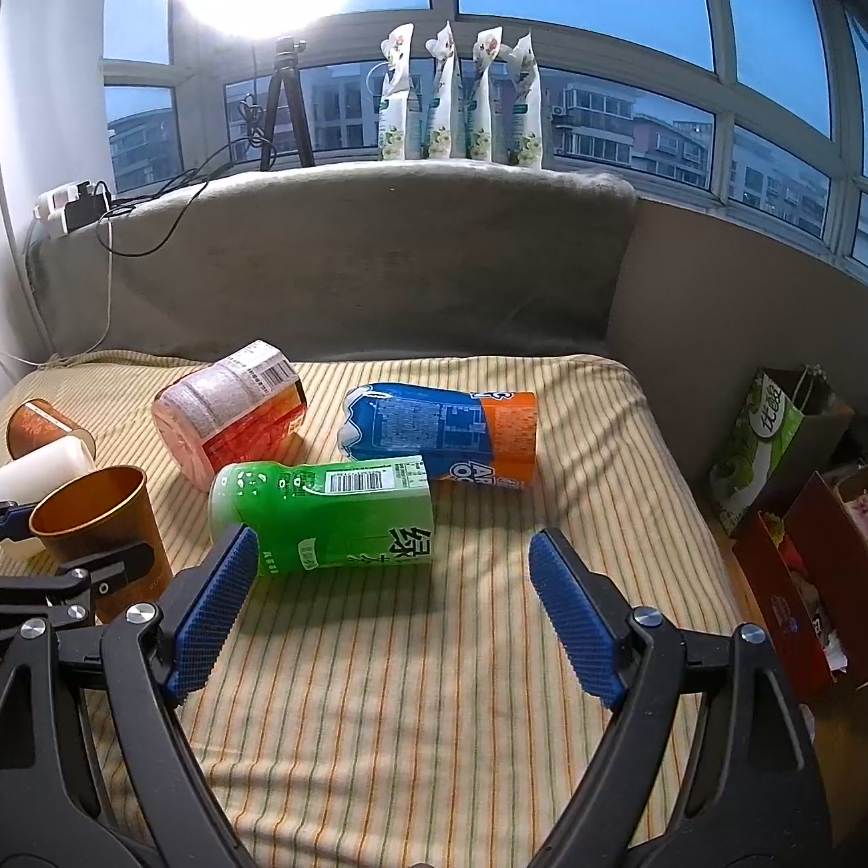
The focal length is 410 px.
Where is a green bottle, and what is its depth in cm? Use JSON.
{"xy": [352, 513], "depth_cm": 19.7}
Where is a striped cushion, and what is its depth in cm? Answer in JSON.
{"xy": [393, 716], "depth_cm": 15.6}
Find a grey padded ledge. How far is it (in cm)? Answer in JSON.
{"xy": [422, 257], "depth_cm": 39.8}
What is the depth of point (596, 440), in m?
0.293
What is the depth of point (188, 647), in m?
0.069
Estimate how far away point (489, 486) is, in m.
0.268
